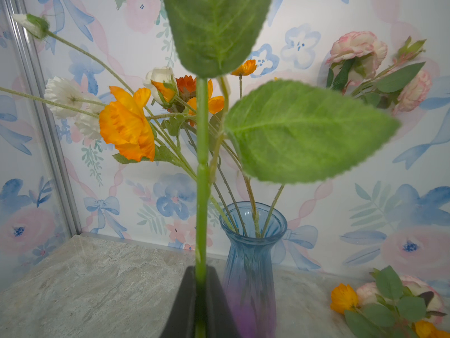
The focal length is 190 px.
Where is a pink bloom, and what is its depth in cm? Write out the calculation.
Location: (28, 229)
Edges: (15, 212), (33, 248)
Span in pixels = √((33 − 15)² + (248 − 212)²) = 40 px
True span ≈ 11.6 cm
Depth = focal length × true span / span in pixels = 190 × 11.6 / 40 = 55.1 cm
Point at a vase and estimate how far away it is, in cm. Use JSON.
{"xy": [247, 279], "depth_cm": 30.7}
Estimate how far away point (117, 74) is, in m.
0.49
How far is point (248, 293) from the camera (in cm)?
31.1
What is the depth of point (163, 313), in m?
0.39
